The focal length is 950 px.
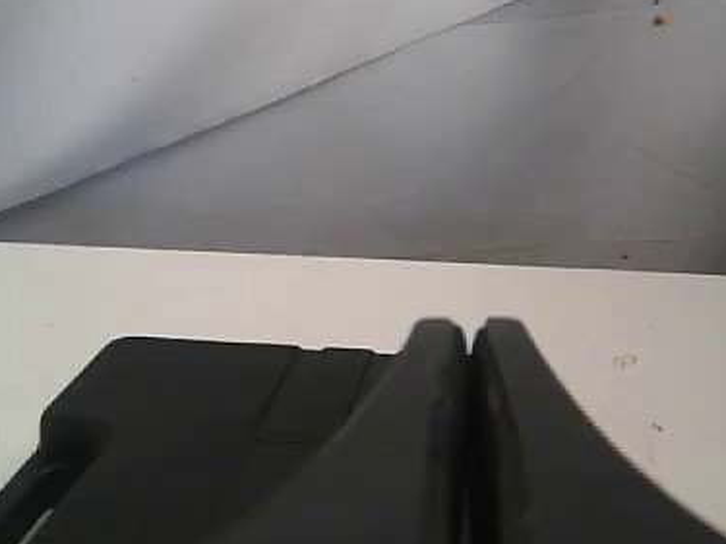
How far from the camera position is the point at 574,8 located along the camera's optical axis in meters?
0.848

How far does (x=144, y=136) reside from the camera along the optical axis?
37.86 inches

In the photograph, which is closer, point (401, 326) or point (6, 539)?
point (6, 539)

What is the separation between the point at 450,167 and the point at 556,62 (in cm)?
14.9

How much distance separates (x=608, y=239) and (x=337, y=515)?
908 millimetres

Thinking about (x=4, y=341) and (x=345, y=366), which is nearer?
(x=345, y=366)

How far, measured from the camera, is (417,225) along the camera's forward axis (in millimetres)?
974

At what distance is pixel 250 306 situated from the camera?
0.661 metres

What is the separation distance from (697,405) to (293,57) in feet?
1.734

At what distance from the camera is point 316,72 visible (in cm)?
90.8

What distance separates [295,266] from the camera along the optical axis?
714mm

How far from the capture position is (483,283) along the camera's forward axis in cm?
67.7

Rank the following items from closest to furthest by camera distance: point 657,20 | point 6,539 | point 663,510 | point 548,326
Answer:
point 663,510 → point 6,539 → point 548,326 → point 657,20

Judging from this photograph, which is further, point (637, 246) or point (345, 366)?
point (637, 246)

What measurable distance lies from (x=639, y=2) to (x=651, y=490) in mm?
834

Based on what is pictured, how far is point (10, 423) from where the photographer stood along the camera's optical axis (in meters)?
0.552

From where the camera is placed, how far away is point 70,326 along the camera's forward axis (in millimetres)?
644

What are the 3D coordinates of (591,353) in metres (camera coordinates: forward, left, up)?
(0.589, -0.141, -0.051)

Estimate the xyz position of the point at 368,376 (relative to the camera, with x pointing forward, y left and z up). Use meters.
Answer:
(0.484, -0.003, -0.052)

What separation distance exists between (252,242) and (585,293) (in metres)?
0.448

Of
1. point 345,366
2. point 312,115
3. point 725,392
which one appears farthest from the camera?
point 312,115

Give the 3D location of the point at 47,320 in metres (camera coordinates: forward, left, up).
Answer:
(0.653, 0.203, -0.030)

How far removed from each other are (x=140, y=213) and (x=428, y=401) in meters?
0.954
